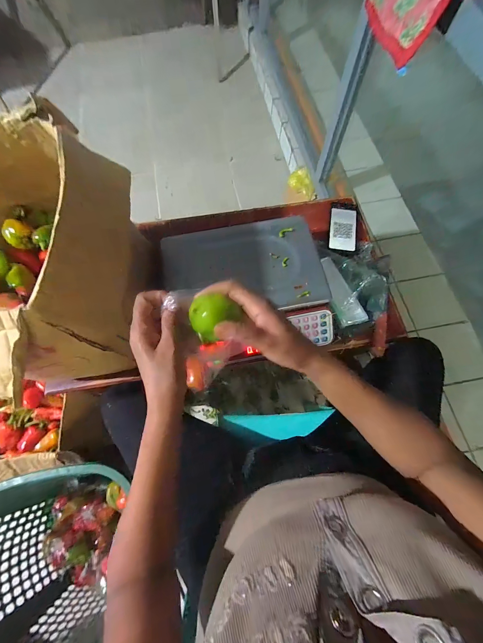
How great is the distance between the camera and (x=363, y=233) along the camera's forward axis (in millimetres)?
729

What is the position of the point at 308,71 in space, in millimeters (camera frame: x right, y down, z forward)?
(457, -1719, 1822)

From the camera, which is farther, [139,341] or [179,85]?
[179,85]

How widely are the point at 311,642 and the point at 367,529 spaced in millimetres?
100

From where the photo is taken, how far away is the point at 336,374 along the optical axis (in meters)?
0.306

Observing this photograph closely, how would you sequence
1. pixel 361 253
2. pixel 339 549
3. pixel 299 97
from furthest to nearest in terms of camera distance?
pixel 299 97 > pixel 361 253 > pixel 339 549

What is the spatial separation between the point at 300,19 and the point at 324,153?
1.364 metres

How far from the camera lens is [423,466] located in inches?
12.62

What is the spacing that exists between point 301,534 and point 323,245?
633mm

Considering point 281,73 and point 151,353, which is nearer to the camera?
point 151,353

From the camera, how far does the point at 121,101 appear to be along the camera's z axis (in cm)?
146.9

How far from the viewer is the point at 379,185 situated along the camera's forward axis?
125.4cm

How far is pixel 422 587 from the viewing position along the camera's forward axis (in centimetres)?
20.2

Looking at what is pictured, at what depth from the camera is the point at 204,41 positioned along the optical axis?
164.9 centimetres

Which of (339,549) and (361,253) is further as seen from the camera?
(361,253)

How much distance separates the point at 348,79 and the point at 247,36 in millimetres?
1516

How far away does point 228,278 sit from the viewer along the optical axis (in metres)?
0.582

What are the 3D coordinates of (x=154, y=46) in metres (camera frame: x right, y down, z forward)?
(-0.495, -1.574, 1.519)

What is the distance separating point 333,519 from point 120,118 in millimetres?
1962

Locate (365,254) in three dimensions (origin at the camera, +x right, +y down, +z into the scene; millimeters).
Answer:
(325, -175, 694)

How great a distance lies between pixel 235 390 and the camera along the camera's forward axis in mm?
1001

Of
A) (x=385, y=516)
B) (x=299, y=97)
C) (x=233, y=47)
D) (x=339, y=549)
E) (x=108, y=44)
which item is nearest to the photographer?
(x=339, y=549)

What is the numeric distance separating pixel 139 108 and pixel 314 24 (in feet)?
3.933
